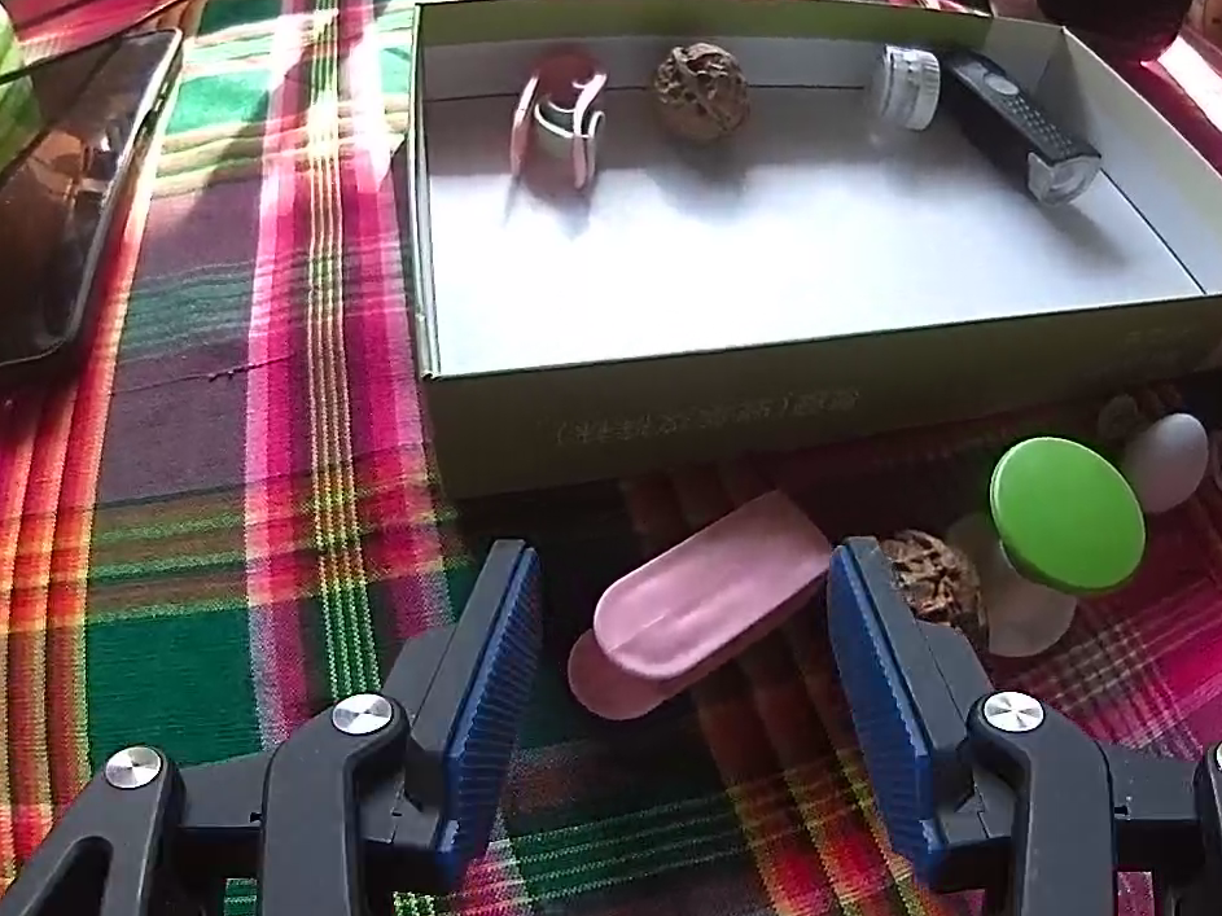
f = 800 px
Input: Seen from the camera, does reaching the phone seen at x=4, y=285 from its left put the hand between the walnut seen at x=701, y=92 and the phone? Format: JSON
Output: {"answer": "no"}
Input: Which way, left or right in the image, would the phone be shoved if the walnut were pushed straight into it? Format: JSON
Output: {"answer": "left"}
